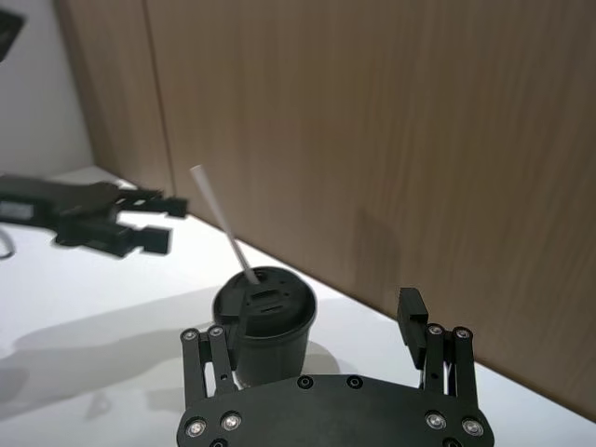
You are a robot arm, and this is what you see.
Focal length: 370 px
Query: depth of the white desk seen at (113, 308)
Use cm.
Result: Somewhere near 42.2 cm.
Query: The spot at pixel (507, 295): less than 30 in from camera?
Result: Yes
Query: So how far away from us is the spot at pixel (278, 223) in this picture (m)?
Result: 0.530 m, roughly.
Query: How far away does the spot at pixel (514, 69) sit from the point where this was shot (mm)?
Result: Depth: 269 mm.
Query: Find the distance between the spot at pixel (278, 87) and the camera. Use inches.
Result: I'd say 16.4 in.
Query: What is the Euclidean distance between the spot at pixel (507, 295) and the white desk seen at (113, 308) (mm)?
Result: 418 mm
